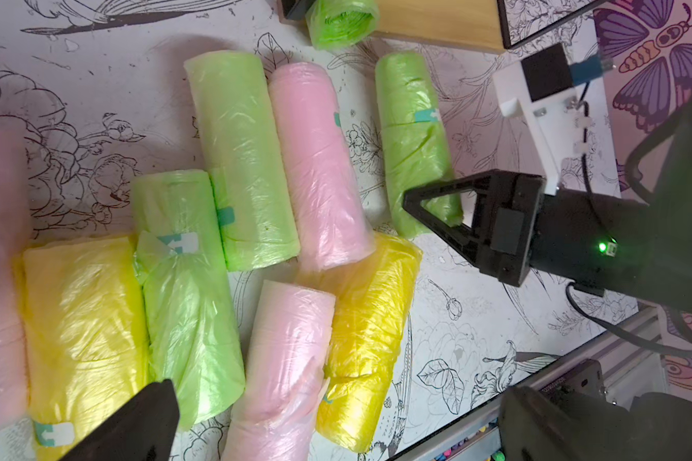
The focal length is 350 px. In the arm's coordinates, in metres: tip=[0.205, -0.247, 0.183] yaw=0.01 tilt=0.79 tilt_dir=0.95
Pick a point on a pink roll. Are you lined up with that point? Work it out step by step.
Pink roll: pixel (276, 386)
Spot straight below the gripper: (229, 326)
Gap right in the picture ≈ 0.029 m
Gap up in the picture ≈ -0.036 m
Picture right, in the arm's axes = (cos(yaw), sin(yaw)) = (cos(0.01), sin(0.01)) = (1.000, 0.010)
Picture up, in the arm's axes = (-sin(yaw), cos(yaw)) = (-0.010, 1.000)
Move = gap right * picture right + gap up * picture up = 0.029 * (1.000, 0.010) + (-0.036) * (-0.010, 1.000) = (0.029, -0.036) m
New position = tip + move = (0.205, -0.247) + (0.029, -0.036) = (0.234, -0.283) m
Length of the move = sqrt(0.029^2 + (-0.036)^2) = 0.046 m
Lined up (within 0.02 m)? 0.046 >= 0.02, so no
